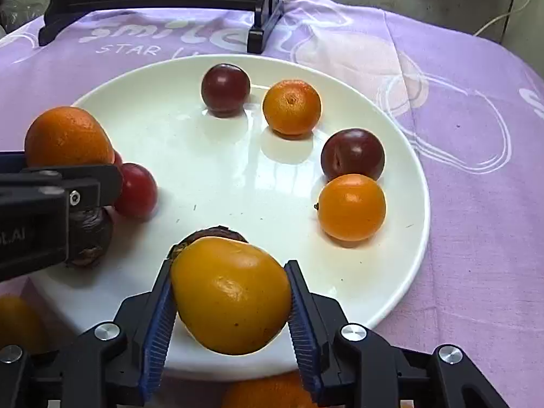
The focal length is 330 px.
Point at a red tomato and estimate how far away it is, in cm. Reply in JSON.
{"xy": [138, 199], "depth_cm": 18.1}
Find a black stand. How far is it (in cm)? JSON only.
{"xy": [72, 1], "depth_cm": 44.8}
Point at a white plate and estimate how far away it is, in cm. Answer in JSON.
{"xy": [231, 172], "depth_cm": 22.5}
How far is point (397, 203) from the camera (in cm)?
18.7
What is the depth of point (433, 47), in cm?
35.8
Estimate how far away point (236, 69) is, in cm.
25.0
